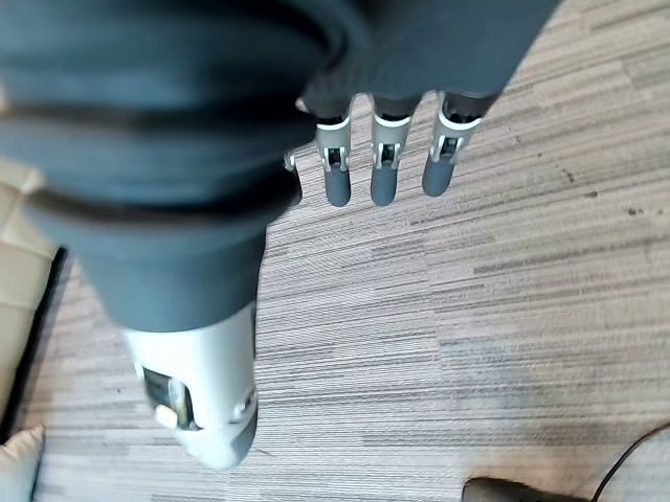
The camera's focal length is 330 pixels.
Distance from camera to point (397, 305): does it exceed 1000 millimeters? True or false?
False.

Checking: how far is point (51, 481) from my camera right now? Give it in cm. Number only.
87

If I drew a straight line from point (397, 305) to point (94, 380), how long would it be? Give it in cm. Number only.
87

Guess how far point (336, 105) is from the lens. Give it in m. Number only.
0.11

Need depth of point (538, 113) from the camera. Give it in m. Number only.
0.65

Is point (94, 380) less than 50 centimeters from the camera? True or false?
False.

